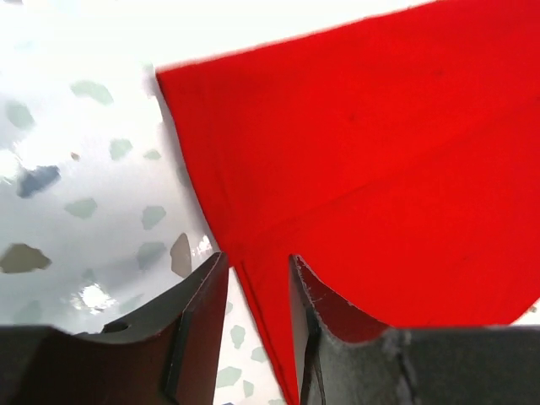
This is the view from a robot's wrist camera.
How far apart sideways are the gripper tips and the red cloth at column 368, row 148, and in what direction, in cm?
For the red cloth at column 368, row 148: 7.3 cm right.

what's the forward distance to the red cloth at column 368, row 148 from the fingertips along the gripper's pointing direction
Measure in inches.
Still 4.0 in.

